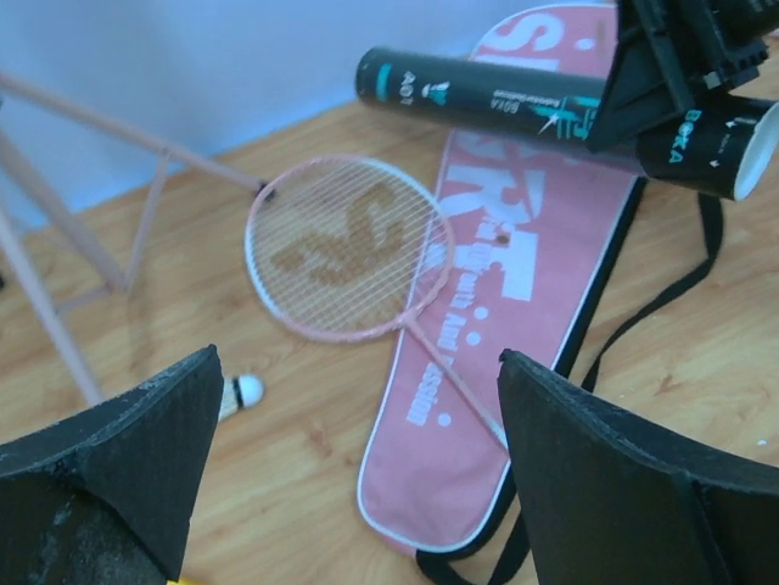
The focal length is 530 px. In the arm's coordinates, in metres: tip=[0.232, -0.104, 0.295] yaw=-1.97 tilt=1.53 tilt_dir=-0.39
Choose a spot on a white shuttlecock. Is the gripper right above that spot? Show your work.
White shuttlecock: pixel (242, 386)
Spot straight below the gripper: (441, 551)
Offset right in the image ≈ -0.158 m
Offset up in the image ≈ 0.132 m
Image right, in the arm's axes = (cos(yaw), sin(yaw)) = (cos(-1.97), sin(-1.97)) = (-0.389, -0.921)
Image up, in the arm's axes = (-sin(yaw), cos(yaw)) = (0.921, -0.389)
Move = offset right · image right + offset up · image up = -0.158 · (-0.389, -0.921) + 0.132 · (0.921, -0.389) = (0.183, 0.094) m
Target = tip + move = (0.232, -0.104) + (0.183, 0.094) = (0.415, -0.010) m
Distance to move = √(0.183² + 0.094²) = 0.206 m
Lined up (within 0.02 m)? 0.206 ≥ 0.02, so no
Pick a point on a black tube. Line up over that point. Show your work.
Black tube: pixel (705, 152)
Spot straight below the gripper: (441, 551)
Offset right in the image ≈ 0.200 m
Offset up in the image ≈ 0.204 m
Image right, in the arm's axes = (cos(yaw), sin(yaw)) = (cos(-1.97), sin(-1.97)) = (-0.389, -0.921)
Image up, in the arm's axes = (-sin(yaw), cos(yaw)) = (0.921, -0.389)
Move = offset right · image right + offset up · image up = 0.200 · (-0.389, -0.921) + 0.204 · (0.921, -0.389) = (0.110, -0.264) m
Target = tip + move = (0.232, -0.104) + (0.110, -0.264) = (0.342, -0.368) m
Distance to move = √(0.110² + (-0.264)²) = 0.286 m
Already lined up (within 0.02 m)? 0.286 ≥ 0.02, so no
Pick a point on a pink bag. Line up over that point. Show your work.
Pink bag: pixel (517, 299)
Spot straight below the gripper: (441, 551)
Offset right in the image ≈ 0.082 m
Offset up in the image ≈ 0.199 m
Image right, in the arm's axes = (cos(yaw), sin(yaw)) = (cos(-1.97), sin(-1.97)) = (-0.389, -0.921)
Image up, in the arm's axes = (-sin(yaw), cos(yaw)) = (0.921, -0.389)
Move = offset right · image right + offset up · image up = 0.082 · (-0.389, -0.921) + 0.199 · (0.921, -0.389) = (0.151, -0.153) m
Target = tip + move = (0.232, -0.104) + (0.151, -0.153) = (0.383, -0.257) m
Distance to move = √(0.151² + (-0.153)²) = 0.215 m
Already lined up (within 0.02 m)? 0.215 ≥ 0.02, so no
